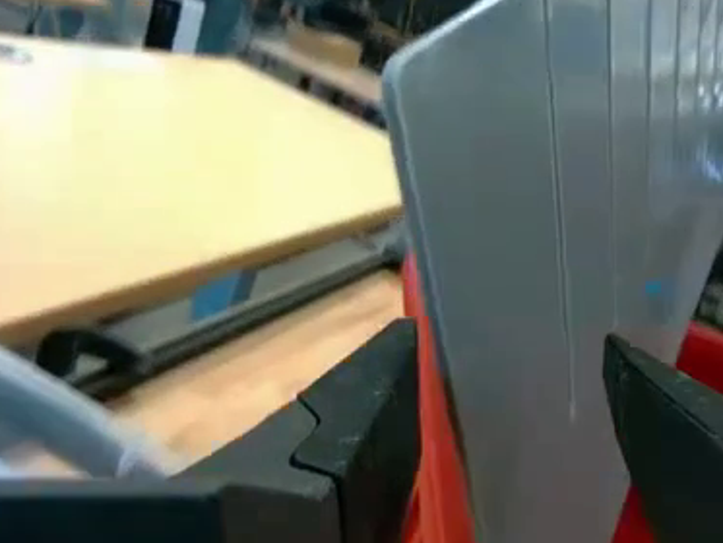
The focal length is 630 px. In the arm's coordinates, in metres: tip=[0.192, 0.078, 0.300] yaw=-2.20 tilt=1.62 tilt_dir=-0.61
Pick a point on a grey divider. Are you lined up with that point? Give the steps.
Grey divider: pixel (580, 103)
Spot straight below the gripper: (507, 346)
Offset right in the picture ≈ 0.000 m
Offset up in the picture ≈ 0.027 m
Picture right, in the arm's axes = (cos(yaw), sin(yaw)) = (cos(-2.20), sin(-2.20)) = (-0.589, -0.808)
Picture up, in the arm's axes = (-sin(yaw), cos(yaw)) = (0.808, -0.589)
Move = offset right * picture right + offset up * picture up = 0.000 * (-0.589, -0.808) + 0.027 * (0.808, -0.589) = (0.022, -0.016) m
Goal = tip + move = (0.192, 0.078) + (0.022, -0.016) = (0.214, 0.062) m
Distance to move = sqrt(0.022^2 + (-0.016)^2) = 0.027 m
Lined up (within 0.02 m)? 0.027 >= 0.02, so no
